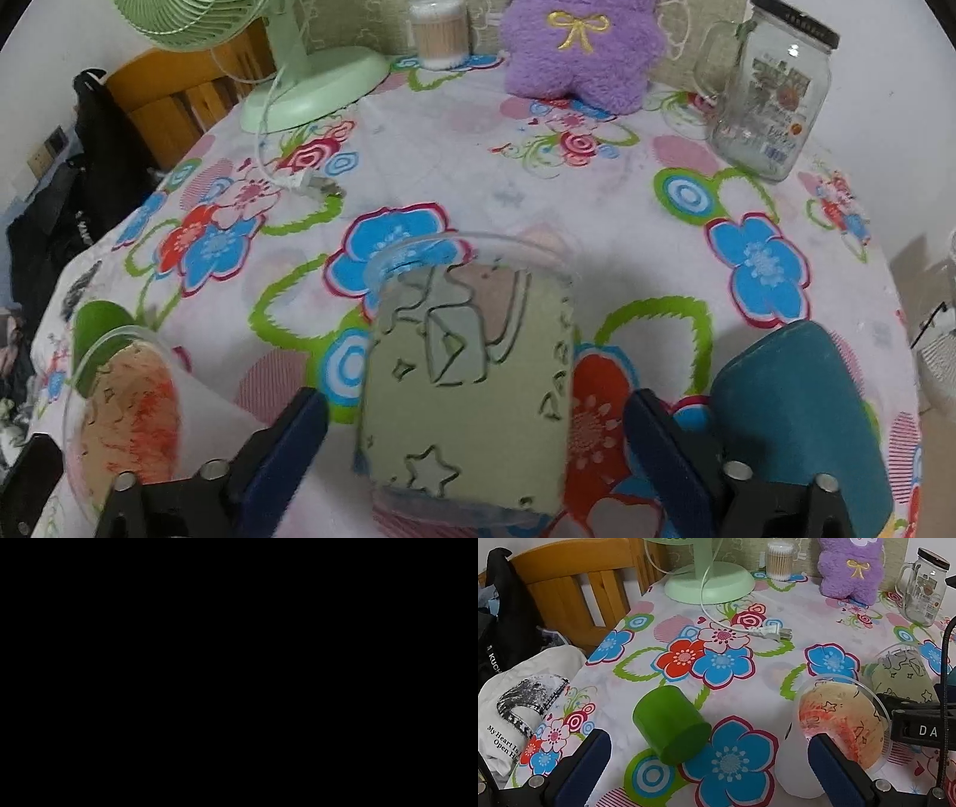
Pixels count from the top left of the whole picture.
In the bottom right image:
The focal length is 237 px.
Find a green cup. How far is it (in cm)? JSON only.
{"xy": [669, 728], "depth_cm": 16.6}
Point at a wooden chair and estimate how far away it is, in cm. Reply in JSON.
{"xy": [579, 584], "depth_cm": 61.4}
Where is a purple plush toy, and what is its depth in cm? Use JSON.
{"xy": [850, 545], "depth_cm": 32.0}
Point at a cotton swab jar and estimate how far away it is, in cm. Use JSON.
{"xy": [779, 561], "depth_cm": 42.0}
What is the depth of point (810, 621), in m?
0.335
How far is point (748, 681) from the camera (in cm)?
25.5
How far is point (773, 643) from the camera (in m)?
0.300
